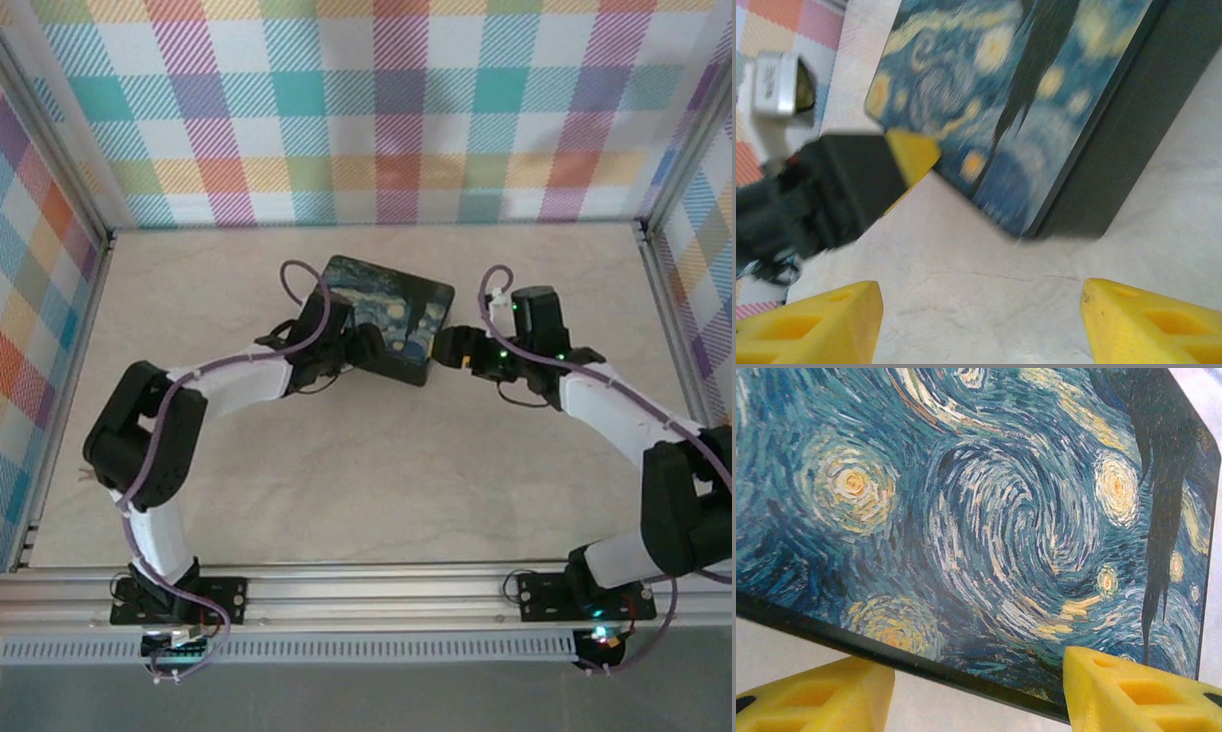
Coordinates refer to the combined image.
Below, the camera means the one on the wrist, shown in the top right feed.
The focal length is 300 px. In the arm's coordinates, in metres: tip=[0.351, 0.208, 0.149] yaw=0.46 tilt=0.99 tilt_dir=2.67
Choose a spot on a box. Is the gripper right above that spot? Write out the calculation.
Box: at (1040, 91)
Spot straight below the gripper: (1123, 279)
Error right in the picture ~ 0.001 m
Error up in the picture ~ 0.094 m
Picture right, in the arm's axes = (cos(yaw), sin(yaw)) = (cos(0.46), sin(0.46)) = (0.896, 0.444)
Picture up, in the arm's axes = (-sin(yaw), cos(yaw)) = (-0.444, 0.896)
Move = error right * picture right + error up * picture up = 0.001 * (0.896, 0.444) + 0.094 * (-0.444, 0.896) = (-0.041, 0.085) m
New position = tip + move = (0.351, 0.208) + (-0.041, 0.085) = (0.310, 0.293) m
Distance to move = sqrt((-0.041)**2 + 0.085**2) = 0.094 m
Lined up (within 0.02 m)? 0.094 >= 0.02, so no
